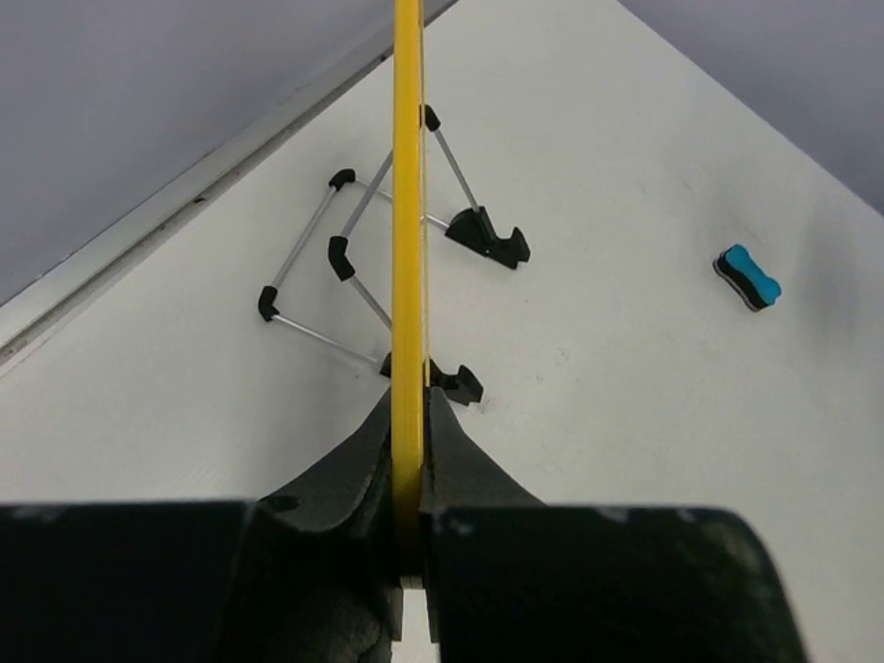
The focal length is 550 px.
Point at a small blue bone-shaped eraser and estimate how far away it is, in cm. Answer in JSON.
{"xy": [735, 265], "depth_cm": 56.7}
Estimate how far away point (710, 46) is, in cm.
75.1
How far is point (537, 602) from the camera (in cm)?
3.1
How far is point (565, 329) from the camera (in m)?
0.480
